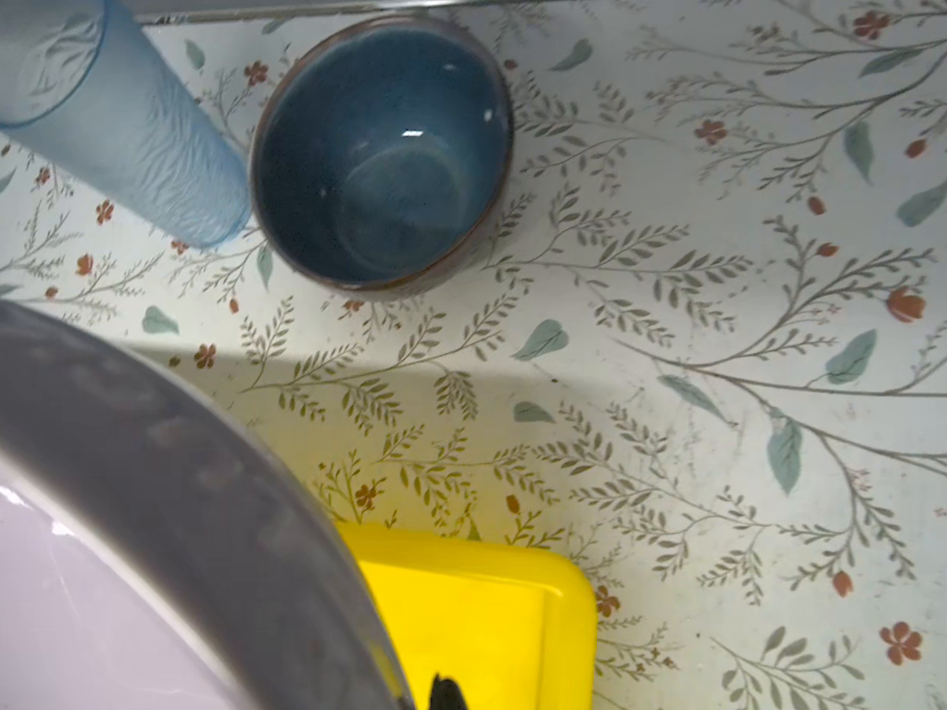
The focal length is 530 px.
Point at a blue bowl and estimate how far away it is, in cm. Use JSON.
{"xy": [381, 153], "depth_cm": 33.6}
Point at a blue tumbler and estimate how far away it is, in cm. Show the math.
Location: (104, 104)
Endpoints: (47, 160), (169, 67)
Apparent size = √((169 - 47)² + (160 - 67)²) = 153 px
Real size ≈ 7.3 cm
Distance = focal length · real size / apparent size = 530 · 7.3 / 153 = 25.3 cm
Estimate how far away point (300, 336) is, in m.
0.340
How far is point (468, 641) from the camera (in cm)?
28.0
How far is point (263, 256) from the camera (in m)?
0.356
